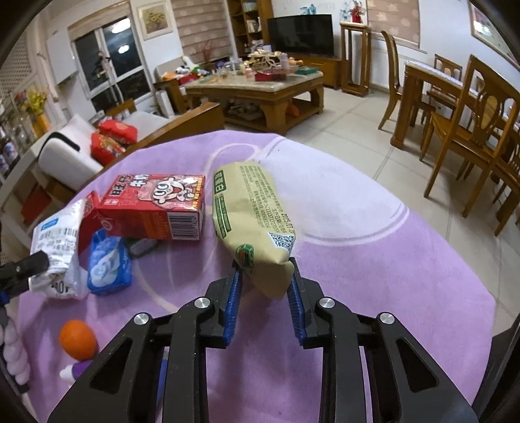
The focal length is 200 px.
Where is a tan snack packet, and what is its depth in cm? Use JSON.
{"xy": [253, 226], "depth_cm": 10.5}
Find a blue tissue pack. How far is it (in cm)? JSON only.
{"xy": [109, 262], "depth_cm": 13.6}
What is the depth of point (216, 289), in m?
0.089
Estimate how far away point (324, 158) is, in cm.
19.4
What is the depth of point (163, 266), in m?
0.150
